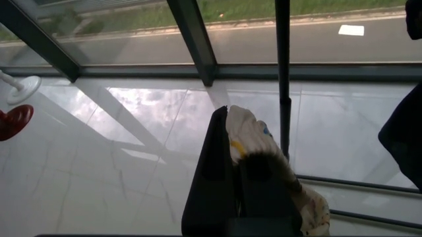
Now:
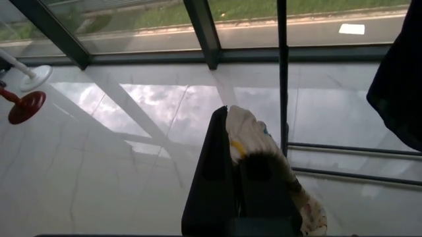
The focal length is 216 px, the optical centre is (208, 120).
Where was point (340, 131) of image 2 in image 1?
[344, 161]
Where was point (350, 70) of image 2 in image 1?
[354, 91]
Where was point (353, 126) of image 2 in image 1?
[357, 156]
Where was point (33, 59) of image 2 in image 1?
[20, 69]
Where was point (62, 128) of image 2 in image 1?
[50, 147]
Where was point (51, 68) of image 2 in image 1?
[40, 79]
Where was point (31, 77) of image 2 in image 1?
[19, 89]
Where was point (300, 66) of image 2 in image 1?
[301, 84]
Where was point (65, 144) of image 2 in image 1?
[54, 166]
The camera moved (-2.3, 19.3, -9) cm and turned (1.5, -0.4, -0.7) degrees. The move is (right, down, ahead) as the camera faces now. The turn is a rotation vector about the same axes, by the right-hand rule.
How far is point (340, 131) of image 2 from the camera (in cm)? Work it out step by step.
Match in image 1: (344, 161)
Lens distortion: small
Without the rotation = (344, 161) rotated by (-1.5, 0.4, 0.7) degrees = (346, 169)
Parallax in y = 169 - 131 = 38 px
Pixels from centre = 169 - 120 = 49 px
Depth = (focal length × move down - pixels from centre × move ahead) / parallax = (216 × 19.3 - 49 × (-9)) / 38 = (4168.8 - (-441)) / 38 = 4609.8 / 38 = 121.3 cm
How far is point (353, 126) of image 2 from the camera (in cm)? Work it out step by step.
Match in image 1: (357, 156)
Lens distortion: small
Without the rotation = (357, 156) rotated by (-1.5, 0.4, 0.7) degrees = (359, 164)
Parallax in y = 164 - 126 = 38 px
Pixels from centre = 164 - 120 = 44 px
Depth = (focal length × move down - pixels from centre × move ahead) / parallax = (216 × 19.3 - 44 × (-9)) / 38 = (4168.8 - (-396)) / 38 = 4564.8 / 38 = 120.1 cm
